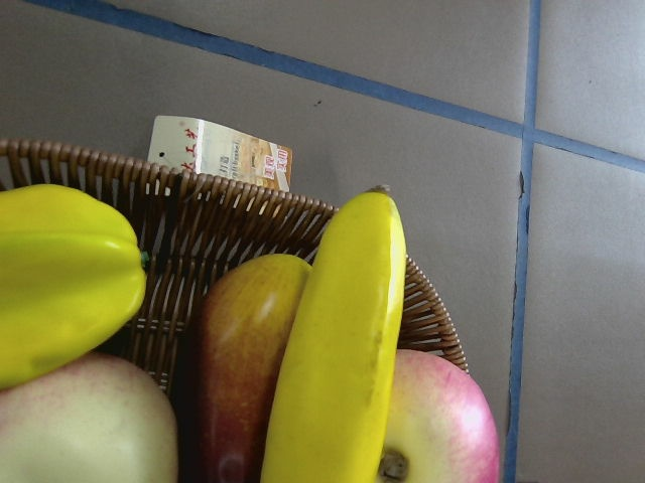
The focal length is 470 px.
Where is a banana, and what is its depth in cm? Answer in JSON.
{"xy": [328, 422], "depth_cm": 15.0}
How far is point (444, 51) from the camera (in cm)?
30.2
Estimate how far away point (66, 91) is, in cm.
21.5
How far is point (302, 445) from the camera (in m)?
0.149
